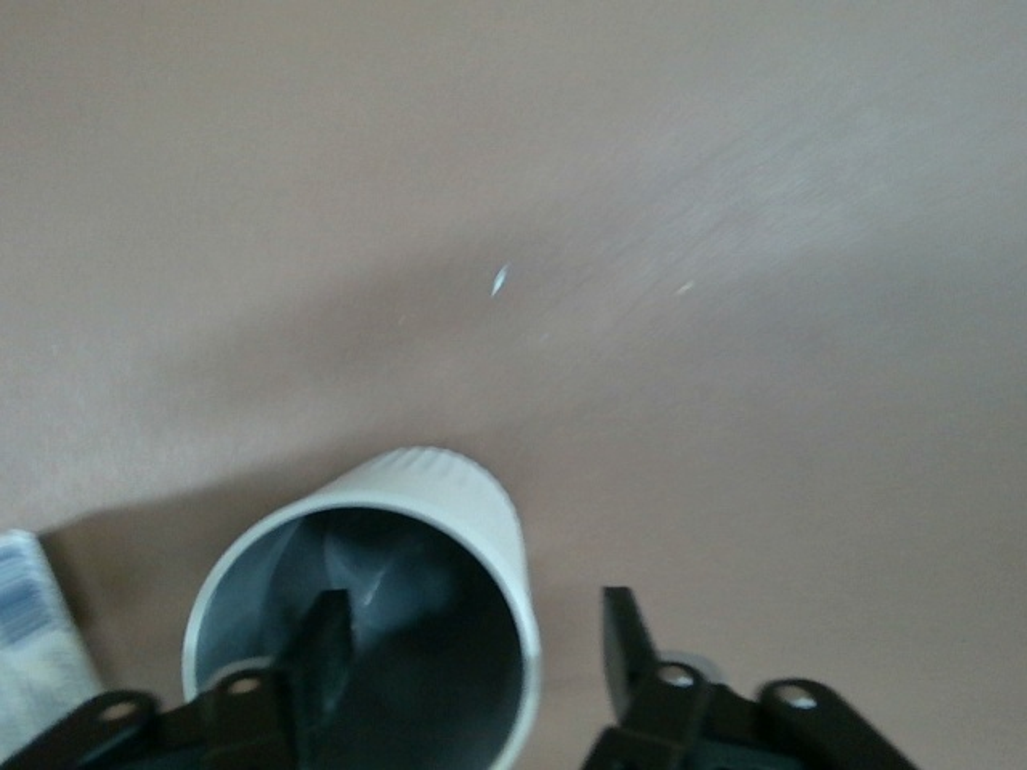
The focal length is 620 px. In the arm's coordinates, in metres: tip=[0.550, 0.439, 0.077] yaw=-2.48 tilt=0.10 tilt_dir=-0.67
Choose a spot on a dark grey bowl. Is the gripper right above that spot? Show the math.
Dark grey bowl: pixel (430, 626)
Going straight down, the gripper lands at: (488, 556)
Gap right in the image ~ -0.020 m
Gap up in the image ~ -0.022 m
Image right, in the arm's axes = (cos(yaw), sin(yaw)) = (cos(-2.48), sin(-2.48)) = (-0.789, -0.614)
Image up, in the arm's axes = (-sin(yaw), cos(yaw)) = (0.614, -0.789)
Move = gap right * image right + gap up * image up = -0.020 * (-0.789, -0.614) + (-0.022) * (0.614, -0.789) = (0.002, 0.030) m
New position = tip + move = (0.550, 0.439) + (0.002, 0.030) = (0.552, 0.469) m
Length of the move = sqrt(0.002**2 + 0.030**2) = 0.030 m
Lined up (within 0.02 m)? 0.030 >= 0.02, so no
